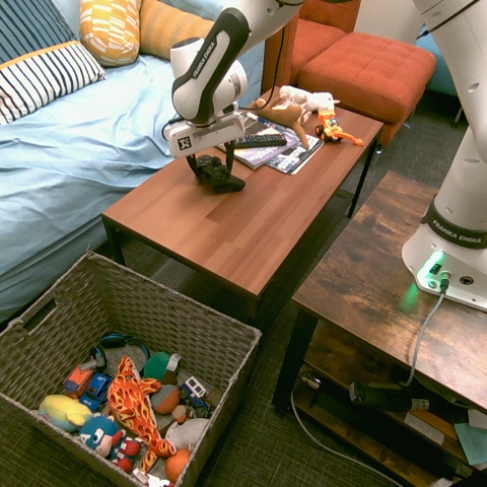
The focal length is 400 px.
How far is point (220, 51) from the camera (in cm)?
69.6
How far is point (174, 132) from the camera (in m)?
0.950
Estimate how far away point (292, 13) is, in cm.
67.1
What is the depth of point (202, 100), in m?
0.772
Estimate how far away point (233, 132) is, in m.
1.017
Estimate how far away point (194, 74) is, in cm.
74.7
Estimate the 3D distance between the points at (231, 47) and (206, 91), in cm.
10.4
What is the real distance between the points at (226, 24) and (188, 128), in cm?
32.9
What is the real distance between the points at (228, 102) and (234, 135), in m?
0.184
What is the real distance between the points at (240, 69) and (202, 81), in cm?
13.4
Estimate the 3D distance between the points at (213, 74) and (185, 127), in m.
0.248
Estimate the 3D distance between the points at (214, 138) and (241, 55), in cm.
31.9
